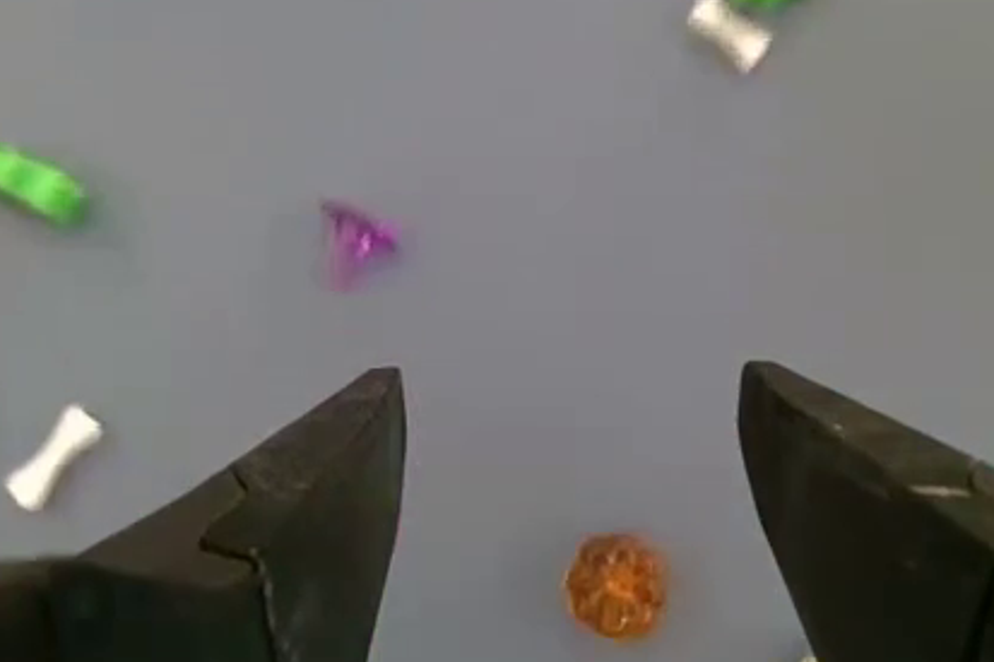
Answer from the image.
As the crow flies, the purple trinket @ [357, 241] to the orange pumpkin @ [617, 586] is 108mm.
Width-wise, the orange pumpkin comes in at 23mm.
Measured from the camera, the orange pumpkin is 178mm away.
